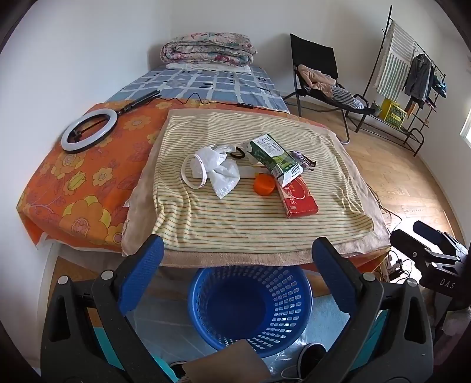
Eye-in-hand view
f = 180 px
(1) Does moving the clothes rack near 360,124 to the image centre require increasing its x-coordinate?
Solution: no
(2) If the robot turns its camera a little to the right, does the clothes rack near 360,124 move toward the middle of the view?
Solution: yes
